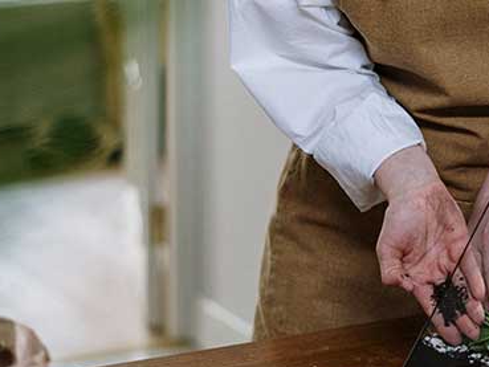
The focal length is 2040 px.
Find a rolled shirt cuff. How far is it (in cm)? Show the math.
Location: (365, 145)
Edge pixels: (341, 186), (392, 100)
Apparent size = √((392 - 341)² + (186 - 100)²) = 100 px
Physical size ≈ 9.8 cm
Distance from the camera = focal length × physical size / apparent size = 2040 × 9.8 / 100 = 199.9 cm
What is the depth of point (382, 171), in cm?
195.3
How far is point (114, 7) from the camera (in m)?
0.817
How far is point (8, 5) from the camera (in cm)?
81.8
